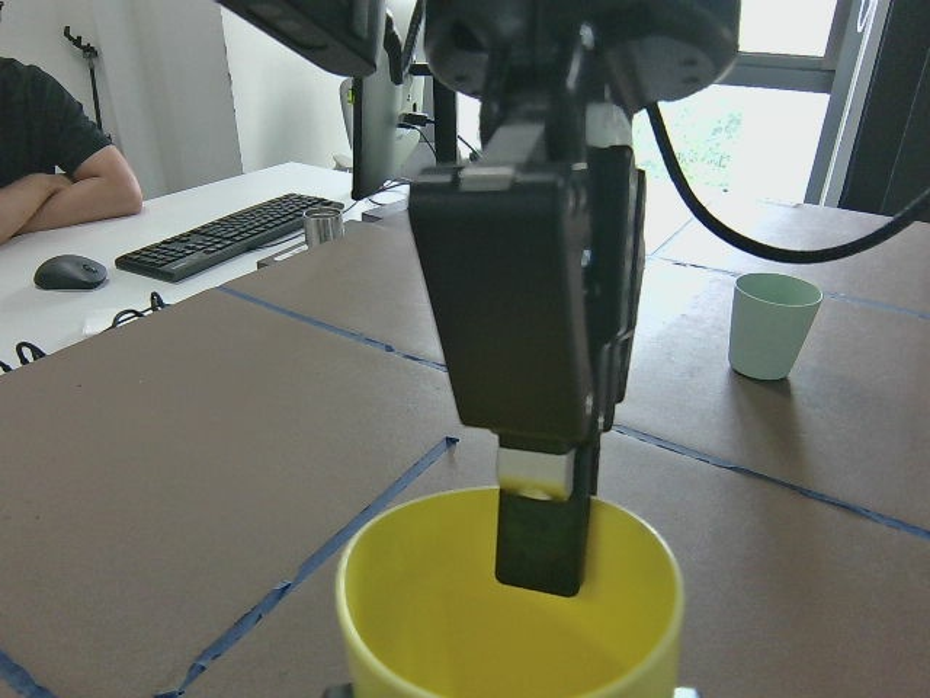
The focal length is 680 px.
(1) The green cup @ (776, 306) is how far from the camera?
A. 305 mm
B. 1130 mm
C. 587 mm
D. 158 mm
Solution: C
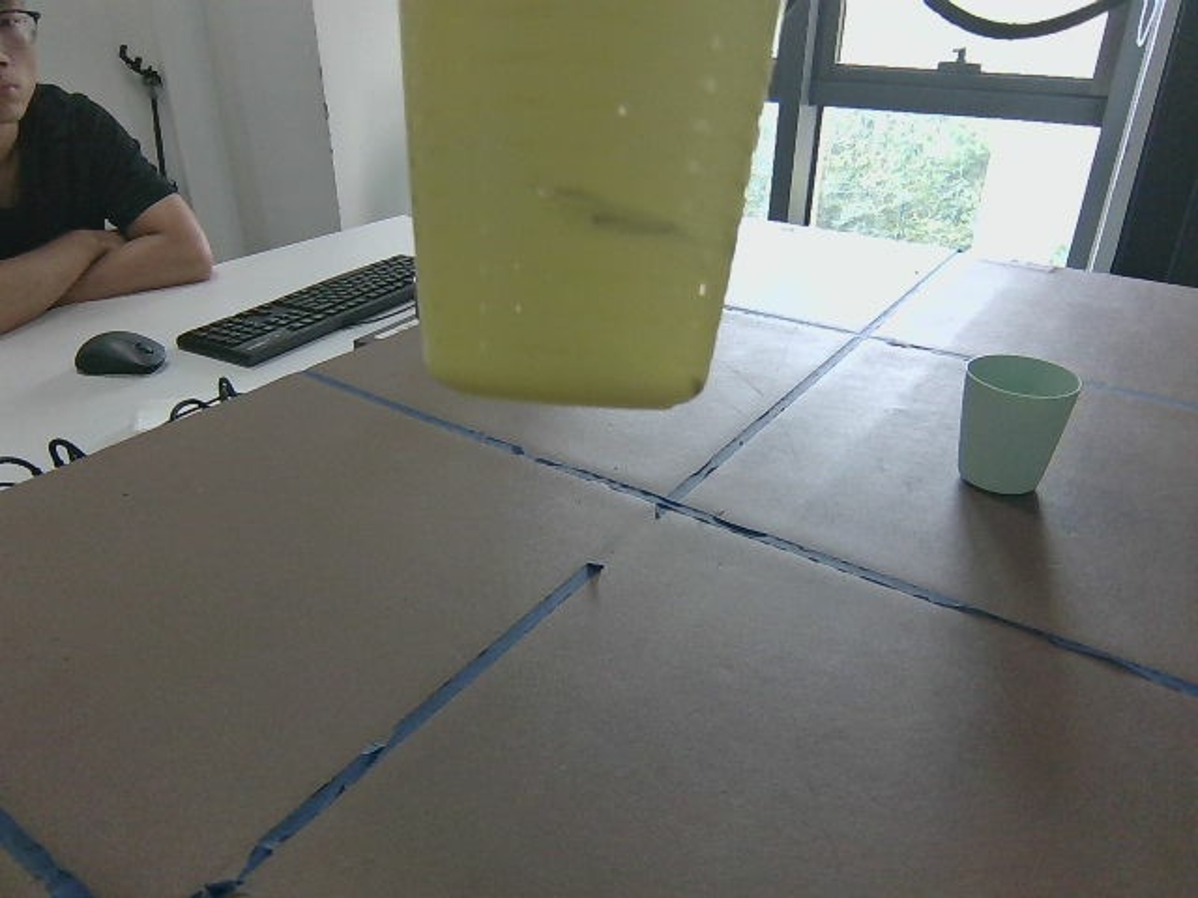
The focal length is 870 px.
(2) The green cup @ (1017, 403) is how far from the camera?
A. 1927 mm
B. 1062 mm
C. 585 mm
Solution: C
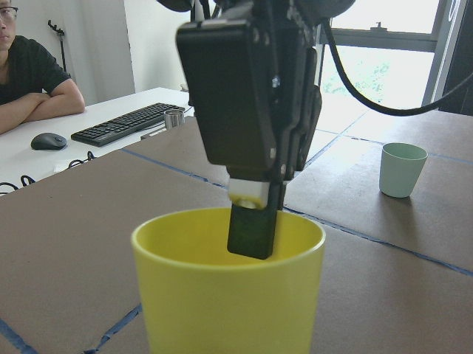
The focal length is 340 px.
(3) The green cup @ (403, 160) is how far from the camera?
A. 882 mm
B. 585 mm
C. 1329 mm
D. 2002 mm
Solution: B
